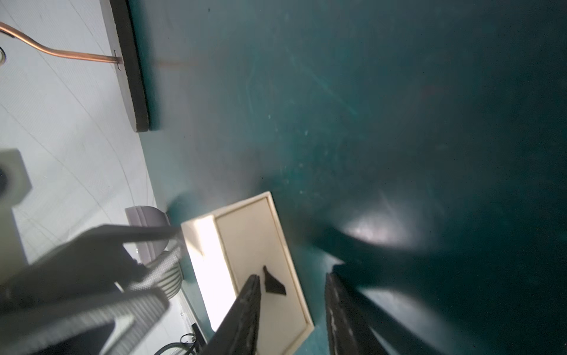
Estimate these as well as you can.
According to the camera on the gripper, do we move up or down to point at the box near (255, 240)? Up.
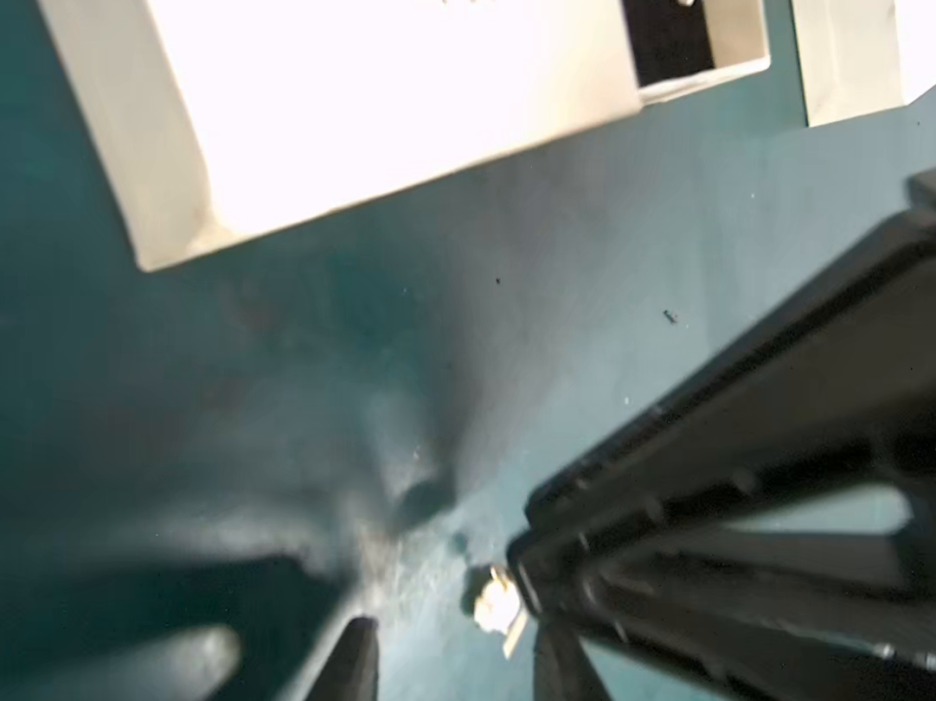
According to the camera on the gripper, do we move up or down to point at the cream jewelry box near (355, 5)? Up.
